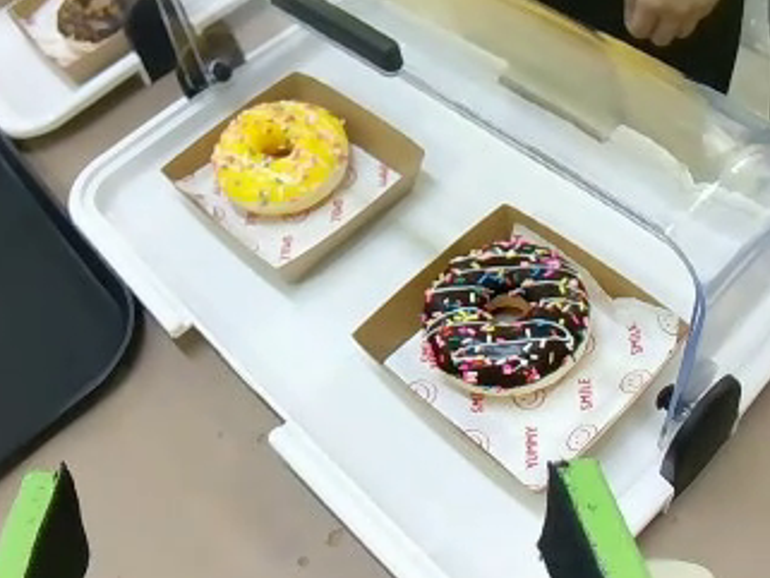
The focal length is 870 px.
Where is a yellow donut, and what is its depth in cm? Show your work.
Position in the image: (284, 154)
Edge pixels: (212, 158), (349, 158)
Span in the image = 349 - 212 = 137 px
Actual span: about 9.1 cm
Distance = focal length * actual span / span in the image = 870 * 9.1 / 137 = 57.8 cm
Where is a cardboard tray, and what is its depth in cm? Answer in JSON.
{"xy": [370, 133], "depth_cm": 59.7}
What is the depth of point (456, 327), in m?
0.483
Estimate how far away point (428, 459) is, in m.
0.464
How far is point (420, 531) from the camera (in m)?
0.440
